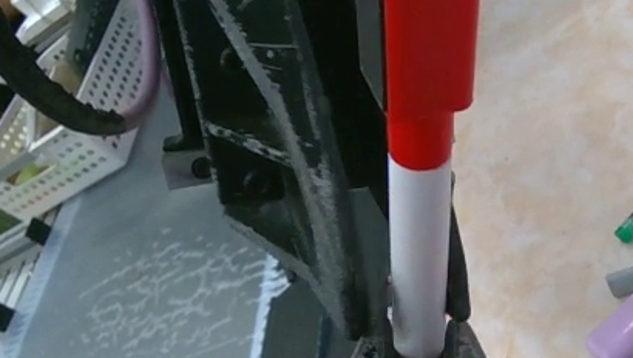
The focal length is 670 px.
- Does the surface at (630, 50) appear closer to the camera than the surface at (5, 141) in this picture?
- Yes.
- depth of the surface at (135, 60) relative to the surface at (354, 297), how much more
Round it.
- 0.79 m.
- How much distance separates the camera from the surface at (568, 84)? Round it.
- 0.44 m.
- ok so the surface at (433, 303) and the surface at (87, 344), which one is further away from the camera in this shot
- The surface at (87, 344).
- distance the surface at (135, 60) and the surface at (87, 344)
Round it.
- 0.40 m.
- Quick check: how far is the surface at (354, 297) from the surface at (568, 84)? Round it.
- 0.38 m.
